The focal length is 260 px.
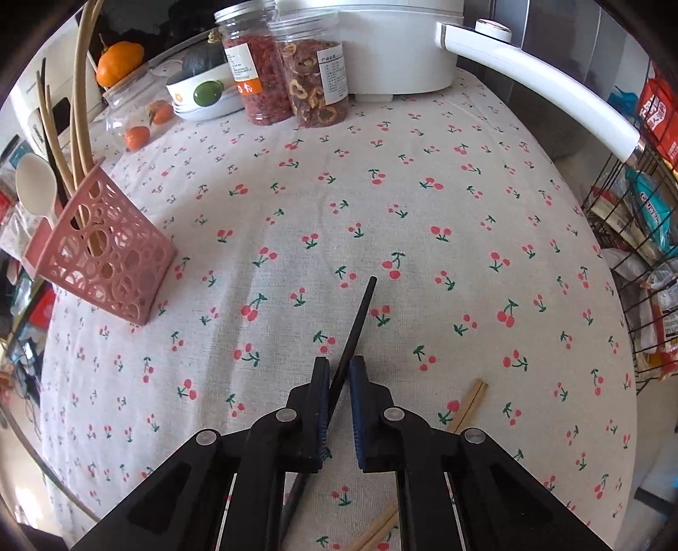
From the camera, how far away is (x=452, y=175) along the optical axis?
174mm

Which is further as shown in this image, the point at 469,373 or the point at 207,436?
the point at 469,373

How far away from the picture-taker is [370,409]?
3.33 inches

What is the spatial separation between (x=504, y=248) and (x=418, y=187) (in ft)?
0.245

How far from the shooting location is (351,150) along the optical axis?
19.3cm

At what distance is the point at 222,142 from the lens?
22.2 cm

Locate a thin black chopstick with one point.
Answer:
(360, 314)

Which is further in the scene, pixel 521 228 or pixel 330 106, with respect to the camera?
pixel 330 106

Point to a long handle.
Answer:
(529,84)

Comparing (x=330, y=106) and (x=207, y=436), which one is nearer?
(x=207, y=436)

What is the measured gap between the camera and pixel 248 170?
0.196 m

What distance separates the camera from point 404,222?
16.1 centimetres

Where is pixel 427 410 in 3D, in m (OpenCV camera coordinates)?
(0.043, 0.055, 0.116)

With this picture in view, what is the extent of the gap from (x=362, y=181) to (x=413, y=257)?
73mm

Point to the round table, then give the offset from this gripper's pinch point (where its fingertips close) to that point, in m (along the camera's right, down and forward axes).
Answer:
(382,190), offset (0.028, -0.113, 0.043)

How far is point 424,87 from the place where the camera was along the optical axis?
0.670 ft

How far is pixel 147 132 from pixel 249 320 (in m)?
0.370

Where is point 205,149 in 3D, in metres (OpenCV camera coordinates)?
(-0.147, -0.161, 0.221)

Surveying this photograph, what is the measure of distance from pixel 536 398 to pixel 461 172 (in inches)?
6.72

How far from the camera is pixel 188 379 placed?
133 mm

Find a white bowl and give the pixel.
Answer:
[199,92]
